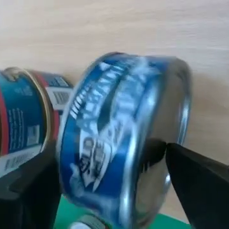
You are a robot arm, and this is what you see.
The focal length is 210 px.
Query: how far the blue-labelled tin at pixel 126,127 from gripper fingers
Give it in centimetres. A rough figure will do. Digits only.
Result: 4
